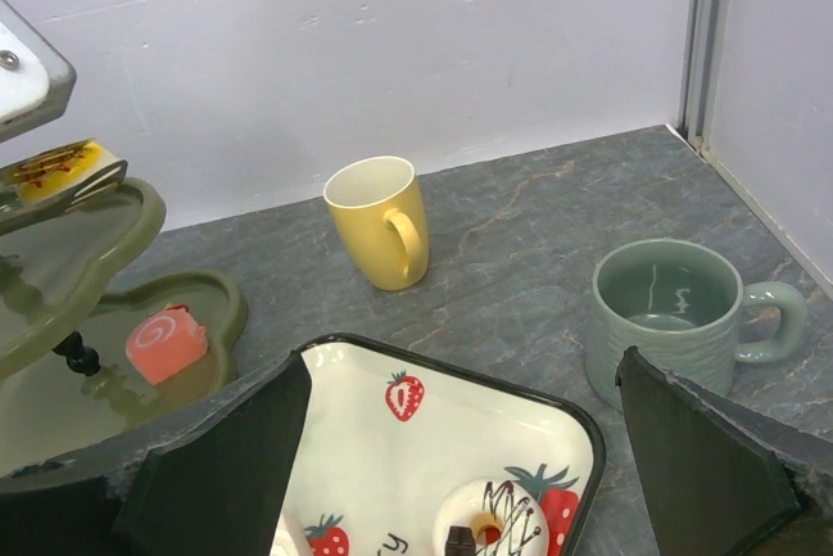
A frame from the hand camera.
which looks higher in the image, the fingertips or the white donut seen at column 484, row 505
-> the fingertips
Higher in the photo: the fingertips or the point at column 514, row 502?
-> the fingertips
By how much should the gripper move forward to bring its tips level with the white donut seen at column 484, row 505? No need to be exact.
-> 3 centimetres
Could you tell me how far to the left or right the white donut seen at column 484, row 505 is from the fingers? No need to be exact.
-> right: 1 centimetre
